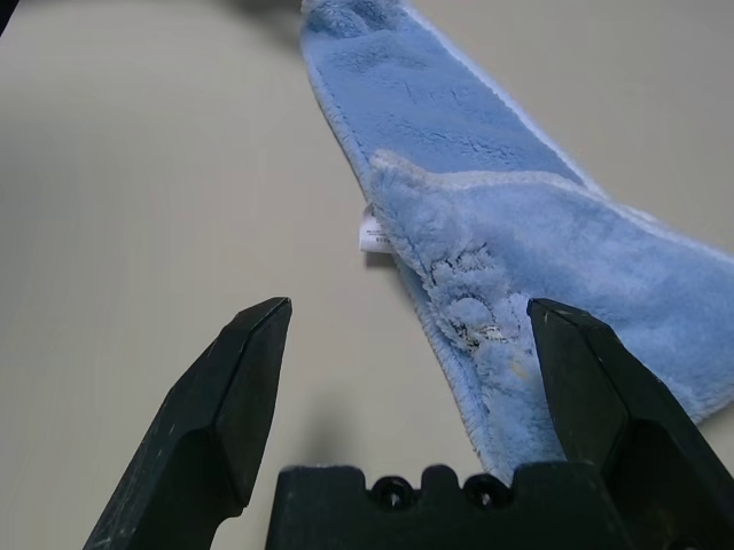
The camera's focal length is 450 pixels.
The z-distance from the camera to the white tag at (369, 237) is 7.6 inches.
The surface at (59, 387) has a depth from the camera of 6.5 inches.
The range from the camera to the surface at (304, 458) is 6.0 inches.
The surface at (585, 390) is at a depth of 3.6 inches.
